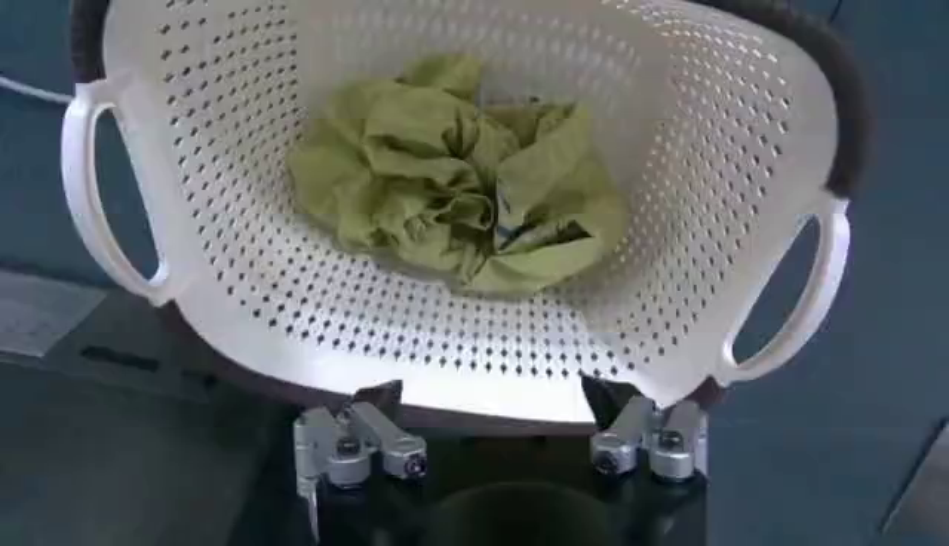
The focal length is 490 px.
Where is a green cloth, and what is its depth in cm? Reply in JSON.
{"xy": [460, 186], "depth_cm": 43.8}
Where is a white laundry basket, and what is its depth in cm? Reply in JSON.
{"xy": [730, 141], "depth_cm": 36.6}
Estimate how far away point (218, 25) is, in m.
0.34
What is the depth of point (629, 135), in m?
0.49
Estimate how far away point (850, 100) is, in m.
0.25
